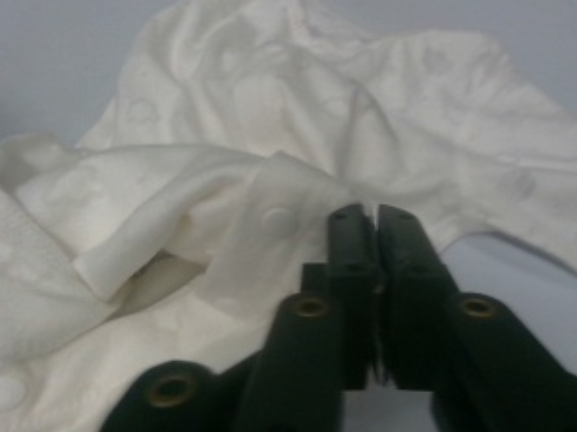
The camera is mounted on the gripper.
I want to know how far point (253, 72) is from the camera. Roughly is fine. Reply in plain English.
Maybe 213 millimetres.
What's the additional depth of point (549, 240) compared with point (14, 382)? Roughly is fine. Reply in plain English.
41 millimetres farther.
Please report the distance between the lens and point (419, 18). Roughly is fine. Reply in plain English.
Maybe 275 millimetres.
Range to point (410, 180)? Roughly is fine. Reply in plain English.
It's about 198 millimetres away.
